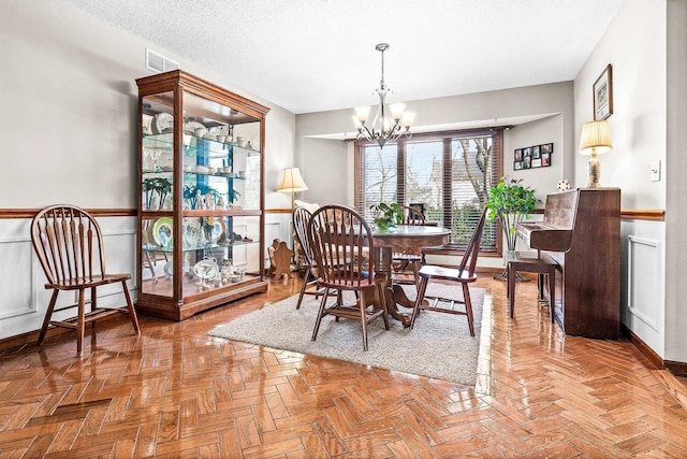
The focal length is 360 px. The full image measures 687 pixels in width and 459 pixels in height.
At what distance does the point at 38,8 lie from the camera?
2.57 m

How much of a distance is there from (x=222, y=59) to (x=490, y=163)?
3940 millimetres

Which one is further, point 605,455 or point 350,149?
point 350,149

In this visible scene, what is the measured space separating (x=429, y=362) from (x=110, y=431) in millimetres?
1612

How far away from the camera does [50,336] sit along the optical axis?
102 inches

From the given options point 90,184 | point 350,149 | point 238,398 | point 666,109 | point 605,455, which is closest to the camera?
point 605,455

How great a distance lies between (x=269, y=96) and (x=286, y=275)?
8.37ft

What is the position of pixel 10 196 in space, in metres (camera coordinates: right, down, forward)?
(-2.27, -0.23, 2.42)

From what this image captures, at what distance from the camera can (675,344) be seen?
2043 millimetres

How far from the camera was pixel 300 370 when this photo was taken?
203 cm

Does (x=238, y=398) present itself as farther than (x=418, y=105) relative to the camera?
No

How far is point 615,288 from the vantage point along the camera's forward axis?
2545 millimetres

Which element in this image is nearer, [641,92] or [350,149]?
[641,92]

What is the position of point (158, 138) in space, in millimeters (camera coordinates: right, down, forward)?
(-1654, -815, 3172)

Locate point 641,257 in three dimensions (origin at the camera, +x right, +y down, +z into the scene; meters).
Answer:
(1.99, 0.19, 2.37)

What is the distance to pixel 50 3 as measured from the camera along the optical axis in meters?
2.64

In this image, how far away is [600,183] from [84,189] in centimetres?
452

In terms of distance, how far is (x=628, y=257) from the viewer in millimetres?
2559

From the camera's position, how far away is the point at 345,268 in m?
2.33

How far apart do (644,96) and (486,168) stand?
300cm

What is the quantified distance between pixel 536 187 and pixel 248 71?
402cm

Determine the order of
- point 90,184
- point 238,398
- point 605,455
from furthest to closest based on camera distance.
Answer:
point 90,184 > point 238,398 > point 605,455

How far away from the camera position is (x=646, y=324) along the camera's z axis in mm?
2271
